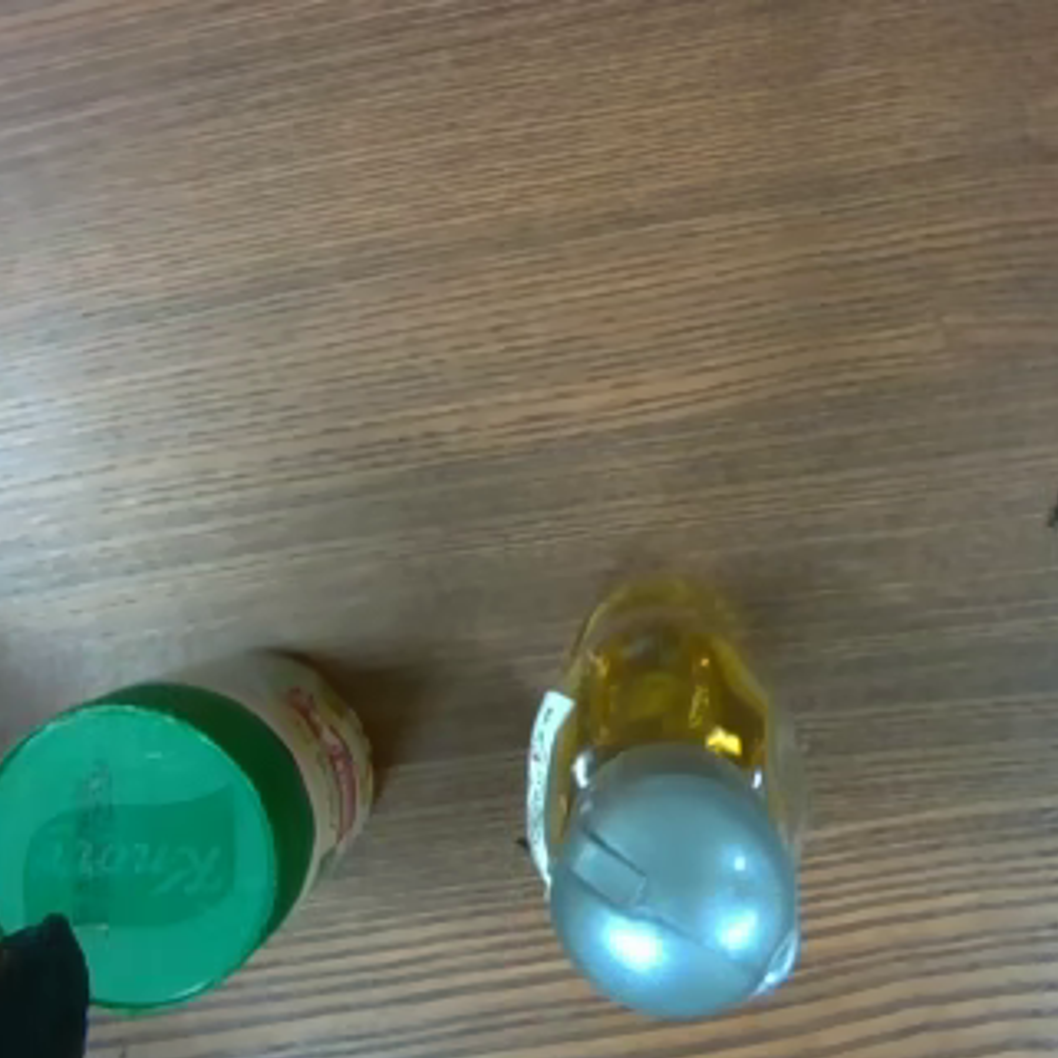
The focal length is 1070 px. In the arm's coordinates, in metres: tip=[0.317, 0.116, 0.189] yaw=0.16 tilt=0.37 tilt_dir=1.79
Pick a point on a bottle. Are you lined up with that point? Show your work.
Bottle: pixel (664, 759)
Spot straight below the gripper: (605, 858)
Offset right in the image ≈ 0.008 m
Offset up in the image ≈ 0.010 m
Image right, in the arm's axes = (cos(yaw), sin(yaw)) = (cos(0.16), sin(0.16)) = (0.987, 0.159)
Image up, in the arm's axes = (-sin(yaw), cos(yaw)) = (-0.159, 0.987)
Move = offset right * image right + offset up * image up = 0.008 * (0.987, 0.159) + 0.010 * (-0.159, 0.987) = (0.006, 0.011) m
Target = tip + move = (0.317, 0.116) + (0.006, 0.011) = (0.323, 0.127) m
Length of the move = sqrt(0.006^2 + 0.011^2) = 0.013 m
Lined up (within 0.02 m)? 0.013 < 0.02, so yes
